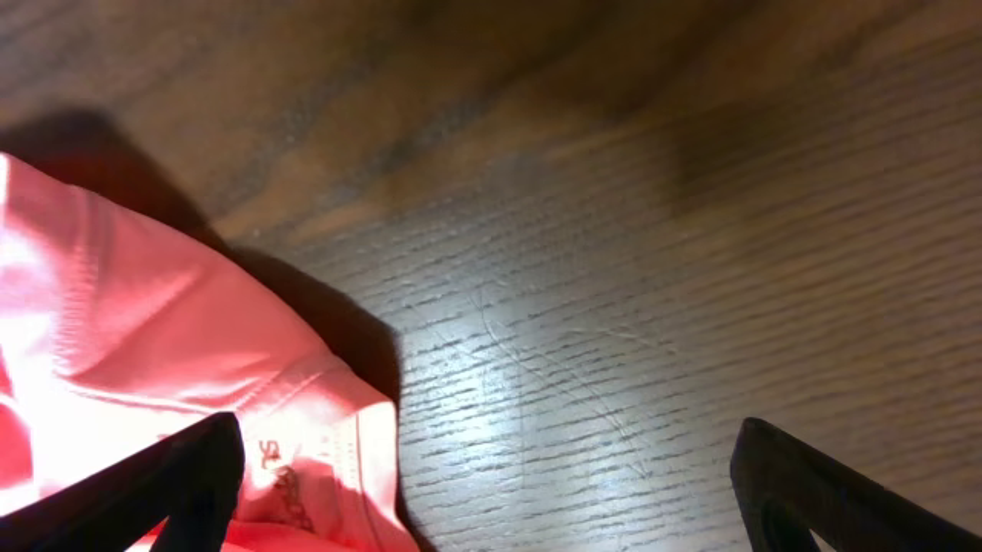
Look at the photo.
Q1. How far does the hand have to reach forward to get level with the pink T-shirt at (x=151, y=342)?
Options: 7.1 cm | 3.6 cm
A1. 3.6 cm

Q2. How far should you strafe to line up with the pink T-shirt?
Options: 8.7 cm to the right | 8.7 cm to the left
A2. 8.7 cm to the left

